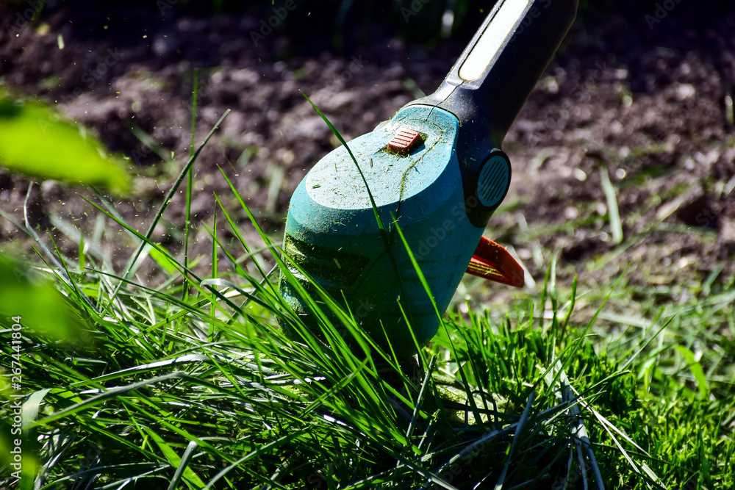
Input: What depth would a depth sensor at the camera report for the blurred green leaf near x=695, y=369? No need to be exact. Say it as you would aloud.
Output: twenty-six inches
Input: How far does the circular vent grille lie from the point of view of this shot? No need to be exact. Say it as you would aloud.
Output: twenty-one inches
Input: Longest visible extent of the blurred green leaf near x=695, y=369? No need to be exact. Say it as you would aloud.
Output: two inches
